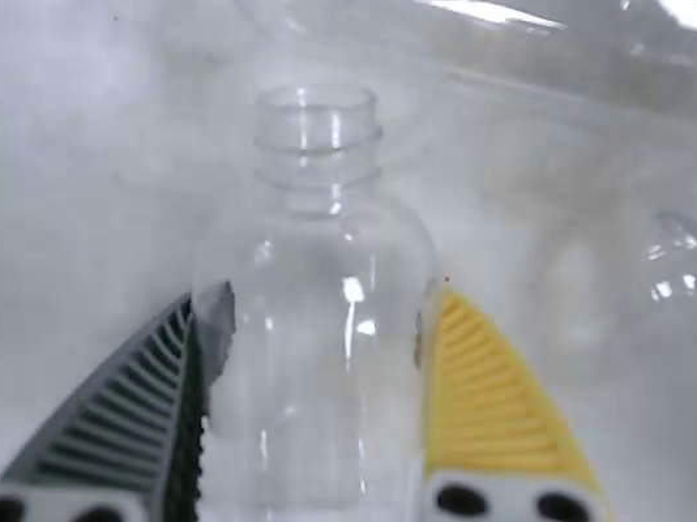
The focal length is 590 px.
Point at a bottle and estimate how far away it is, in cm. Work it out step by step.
Pixel: (324, 260)
Edges: (193, 302), (424, 302)
Span in pixels = 424 − 193 = 231 px
Actual span ≈ 5.4 cm
Distance from the camera = focal length × actual span / span in pixels = 590 × 5.4 / 231 = 13.8 cm
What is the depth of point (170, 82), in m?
0.121
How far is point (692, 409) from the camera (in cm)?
14.2
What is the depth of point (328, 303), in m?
0.136
